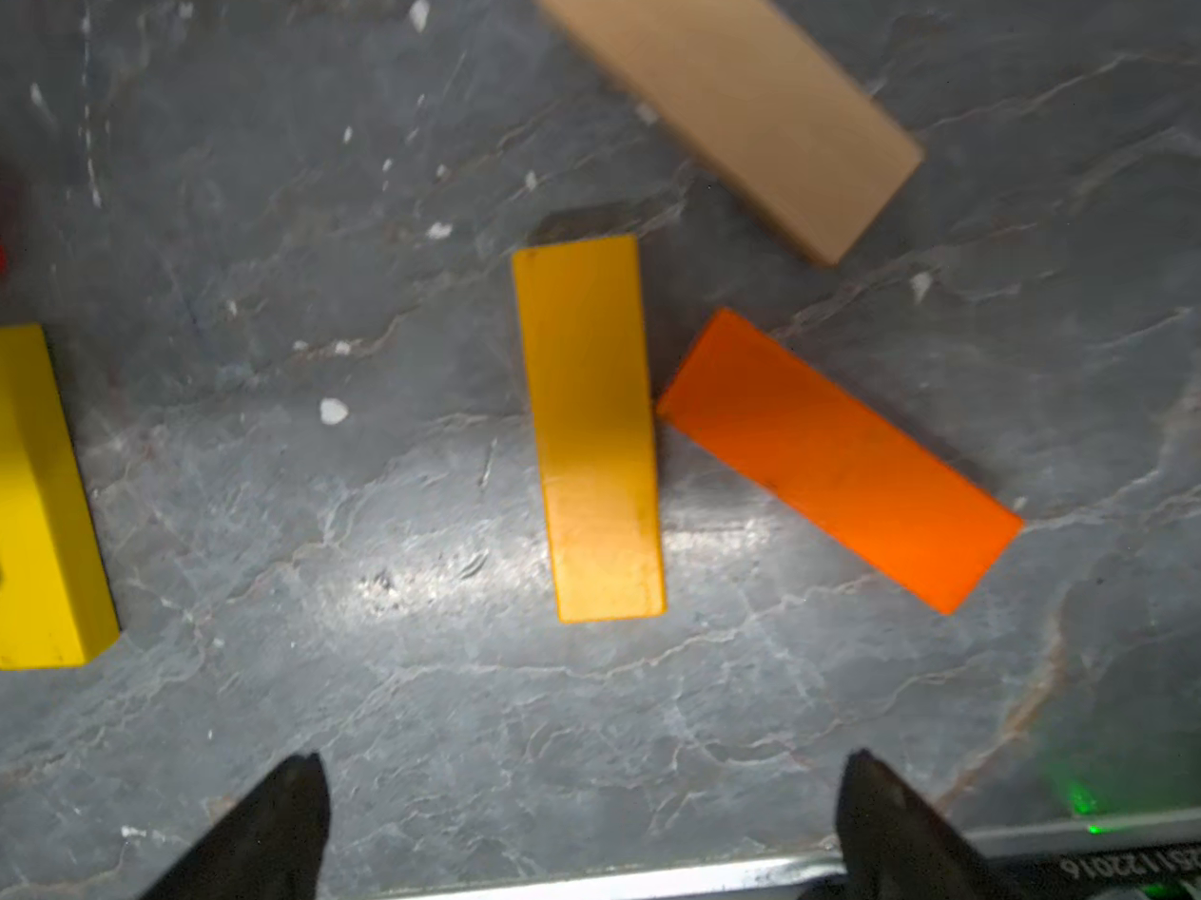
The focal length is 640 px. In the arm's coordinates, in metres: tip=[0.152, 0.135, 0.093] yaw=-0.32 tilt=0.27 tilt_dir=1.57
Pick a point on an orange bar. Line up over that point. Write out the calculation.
Orange bar: pixel (838, 456)
Where the gripper would land: (631, 569)
Offset right in the picture ≈ 0.049 m
Offset up in the picture ≈ 0.029 m
Picture right, in the arm's axes = (cos(yaw), sin(yaw)) = (cos(-0.32), sin(-0.32)) = (0.949, -0.315)
Picture up, in the arm's axes = (-sin(yaw), cos(yaw)) = (0.315, 0.949)
Move = offset right × picture right + offset up × picture up = 0.049 × (0.949, -0.315) + 0.029 × (0.315, 0.949) = (0.056, 0.012) m
Goal = tip + move = (0.152, 0.135) + (0.056, 0.012) = (0.208, 0.147) m
Distance to move = √(0.056² + 0.012²) = 0.057 m
Lined up already (within 0.02 m)? 0.057 ≥ 0.02, so no
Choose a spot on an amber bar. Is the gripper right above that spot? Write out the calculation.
Amber bar: pixel (593, 432)
Where the gripper would land: (631, 569)
Offset right in the picture ≈ -0.010 m
Offset up in the picture ≈ 0.034 m
Picture right, in the arm's axes = (cos(yaw), sin(yaw)) = (cos(-0.32), sin(-0.32)) = (0.949, -0.315)
Picture up, in the arm's axes = (-sin(yaw), cos(yaw)) = (0.315, 0.949)
Move = offset right × picture right + offset up × picture up = -0.010 × (0.949, -0.315) + 0.034 × (0.315, 0.949) = (0.001, 0.035) m
Goal = tip + move = (0.152, 0.135) + (0.001, 0.035) = (0.153, 0.170) m
Distance to move = √(0.001² + 0.035²) = 0.035 m
Lined up (within 0.02 m)? 0.035 ≥ 0.02, so no
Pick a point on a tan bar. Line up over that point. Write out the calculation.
Tan bar: pixel (722, 57)
Where the gripper would land: (631, 569)
Offset right in the picture ≈ 0.017 m
Offset up in the picture ≈ 0.113 m
Picture right, in the arm's axes = (cos(yaw), sin(yaw)) = (cos(-0.32), sin(-0.32)) = (0.949, -0.315)
Picture up, in the arm's axes = (-sin(yaw), cos(yaw)) = (0.315, 0.949)
Move = offset right × picture right + offset up × picture up = 0.017 × (0.949, -0.315) + 0.113 × (0.315, 0.949) = (0.052, 0.102) m
Goal = tip + move = (0.152, 0.135) + (0.052, 0.102) = (0.204, 0.237) m
Distance to move = √(0.052² + 0.102²) = 0.114 m
Lined up already (within 0.02 m)? 0.114 ≥ 0.02, so no
